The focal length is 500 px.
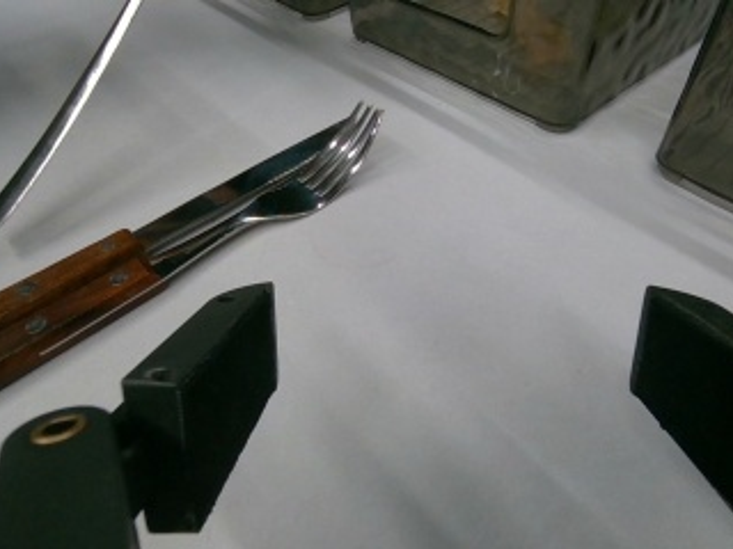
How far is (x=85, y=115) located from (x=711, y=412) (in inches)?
11.50

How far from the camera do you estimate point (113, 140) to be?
245 mm

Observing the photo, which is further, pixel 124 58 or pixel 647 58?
pixel 124 58

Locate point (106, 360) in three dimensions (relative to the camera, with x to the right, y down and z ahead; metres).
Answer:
(-0.081, 0.027, 0.162)

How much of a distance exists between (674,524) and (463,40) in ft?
0.66

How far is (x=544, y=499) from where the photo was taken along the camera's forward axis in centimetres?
11.8

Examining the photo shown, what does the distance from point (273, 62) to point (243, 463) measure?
22.2 centimetres

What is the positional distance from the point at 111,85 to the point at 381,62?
5.84 inches

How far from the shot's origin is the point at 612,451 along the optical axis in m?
0.12

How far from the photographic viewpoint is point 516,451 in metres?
0.13

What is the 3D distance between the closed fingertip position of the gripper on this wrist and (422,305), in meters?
0.05

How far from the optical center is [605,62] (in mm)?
196

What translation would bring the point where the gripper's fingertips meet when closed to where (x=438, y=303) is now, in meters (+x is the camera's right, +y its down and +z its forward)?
(0.006, 0.003, 0.049)

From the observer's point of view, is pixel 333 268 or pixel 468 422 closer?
pixel 468 422

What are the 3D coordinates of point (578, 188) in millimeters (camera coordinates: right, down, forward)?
(82, -33, 187)

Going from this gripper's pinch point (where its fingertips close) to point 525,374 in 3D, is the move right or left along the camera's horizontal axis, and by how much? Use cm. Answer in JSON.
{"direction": "right", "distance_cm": 2.8}

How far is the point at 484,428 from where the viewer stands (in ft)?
0.43

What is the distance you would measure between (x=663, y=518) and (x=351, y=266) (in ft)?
0.38

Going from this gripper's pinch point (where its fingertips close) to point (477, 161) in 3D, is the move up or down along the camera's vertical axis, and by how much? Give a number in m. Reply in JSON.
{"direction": "up", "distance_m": 0.054}

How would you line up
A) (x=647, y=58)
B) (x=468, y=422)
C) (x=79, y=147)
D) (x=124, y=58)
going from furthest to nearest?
(x=124, y=58)
(x=79, y=147)
(x=647, y=58)
(x=468, y=422)

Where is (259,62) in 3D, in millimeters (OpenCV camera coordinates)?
(-58, -118, 281)

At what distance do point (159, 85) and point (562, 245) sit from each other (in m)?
0.23

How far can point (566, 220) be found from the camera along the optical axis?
0.18 metres

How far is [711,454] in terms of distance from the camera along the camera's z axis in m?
0.07

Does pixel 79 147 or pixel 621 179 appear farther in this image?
pixel 79 147

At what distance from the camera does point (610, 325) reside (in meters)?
0.15

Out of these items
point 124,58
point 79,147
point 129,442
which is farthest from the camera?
point 124,58
